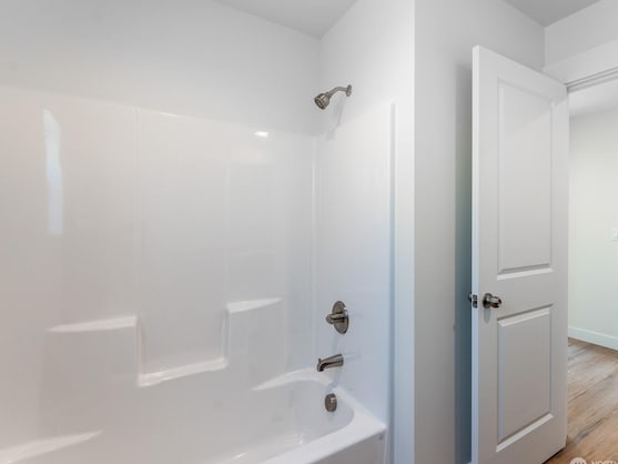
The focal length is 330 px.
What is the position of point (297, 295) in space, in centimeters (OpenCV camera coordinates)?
(-7, 36, 189)

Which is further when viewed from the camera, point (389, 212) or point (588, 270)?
point (588, 270)

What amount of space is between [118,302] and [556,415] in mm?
2196

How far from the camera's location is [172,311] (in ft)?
5.06

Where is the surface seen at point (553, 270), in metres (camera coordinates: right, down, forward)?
(1.19, 0.18, 1.64)

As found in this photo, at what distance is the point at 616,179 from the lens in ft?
10.4

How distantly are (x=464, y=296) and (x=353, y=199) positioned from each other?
665mm

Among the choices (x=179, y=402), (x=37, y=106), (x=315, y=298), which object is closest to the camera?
(x=37, y=106)

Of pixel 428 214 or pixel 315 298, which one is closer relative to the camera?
pixel 428 214

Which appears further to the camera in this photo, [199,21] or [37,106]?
[199,21]

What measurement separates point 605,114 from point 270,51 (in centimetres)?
341

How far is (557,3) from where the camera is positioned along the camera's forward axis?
63.1 inches

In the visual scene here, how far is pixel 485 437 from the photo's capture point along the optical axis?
1400mm

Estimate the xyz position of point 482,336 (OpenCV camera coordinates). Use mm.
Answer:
(710, 429, 1382)

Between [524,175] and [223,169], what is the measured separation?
4.64 ft

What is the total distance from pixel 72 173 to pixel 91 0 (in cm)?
76

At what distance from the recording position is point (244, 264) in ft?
5.63

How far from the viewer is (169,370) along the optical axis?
1552 millimetres

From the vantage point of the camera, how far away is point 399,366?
54.7 inches

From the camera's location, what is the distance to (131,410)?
1.44 meters

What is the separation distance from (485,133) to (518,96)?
1.07 ft

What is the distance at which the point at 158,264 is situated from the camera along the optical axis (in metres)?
1.50

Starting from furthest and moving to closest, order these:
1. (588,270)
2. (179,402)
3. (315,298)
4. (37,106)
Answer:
(588,270), (315,298), (179,402), (37,106)
